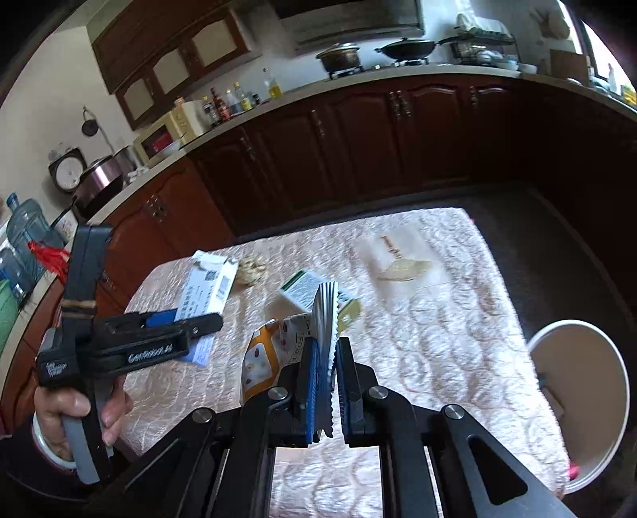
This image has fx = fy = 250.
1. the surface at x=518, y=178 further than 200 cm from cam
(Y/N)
N
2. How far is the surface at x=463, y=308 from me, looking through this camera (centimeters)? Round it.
25
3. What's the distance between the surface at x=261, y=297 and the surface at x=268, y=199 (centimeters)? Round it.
119
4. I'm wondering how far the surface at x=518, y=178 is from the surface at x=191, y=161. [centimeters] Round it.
208
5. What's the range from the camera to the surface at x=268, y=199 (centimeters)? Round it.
142
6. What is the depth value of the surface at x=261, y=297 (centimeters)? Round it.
38
